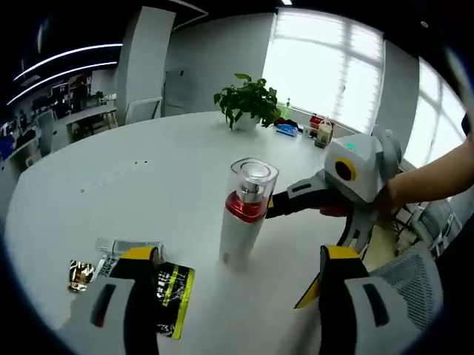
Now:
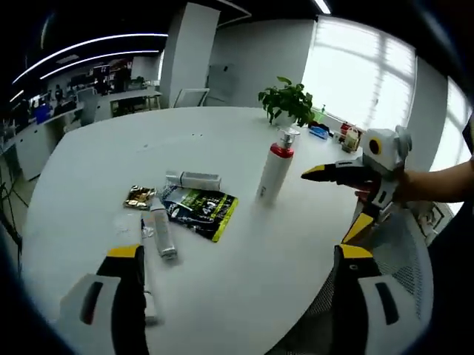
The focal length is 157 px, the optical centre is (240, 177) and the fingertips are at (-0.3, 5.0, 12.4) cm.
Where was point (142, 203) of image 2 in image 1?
[83, 284]
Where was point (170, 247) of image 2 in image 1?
out of view
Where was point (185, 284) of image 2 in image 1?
out of view
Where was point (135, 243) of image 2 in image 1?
out of view
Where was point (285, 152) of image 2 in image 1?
[250, 212]
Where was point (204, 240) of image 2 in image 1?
[164, 336]
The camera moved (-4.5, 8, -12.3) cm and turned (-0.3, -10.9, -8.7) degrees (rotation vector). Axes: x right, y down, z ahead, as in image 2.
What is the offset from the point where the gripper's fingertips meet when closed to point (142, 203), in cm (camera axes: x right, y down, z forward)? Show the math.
In image 1: (83, 284)
Lens distortion: too large to triangulate
Depth by eye ≈ 26.5 cm
Right of the camera ≈ -19.4 cm
Down from the camera ≈ 5.1 cm
From the fingertips = (right, down, depth) − fingertips = (-19.4, 5.1, 26.5) − (-0.3, 5.0, 12.4) = (-19.1, 0.1, 14.1) cm
Is that point where the fingertips would close? no
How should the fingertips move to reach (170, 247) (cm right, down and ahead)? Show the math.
In image 1: out of view, so can't triangulate
Depth by eye ≈ 18.4 cm
Right of the camera ≈ -9.5 cm
Down from the camera ≈ 9.6 cm
From the fingertips = (right, down, depth) − fingertips = (-9.5, 9.6, 18.4) − (-0.3, 5.0, 12.4) = (-9.2, 4.6, 6.0) cm
Is that point where the fingertips would close? no
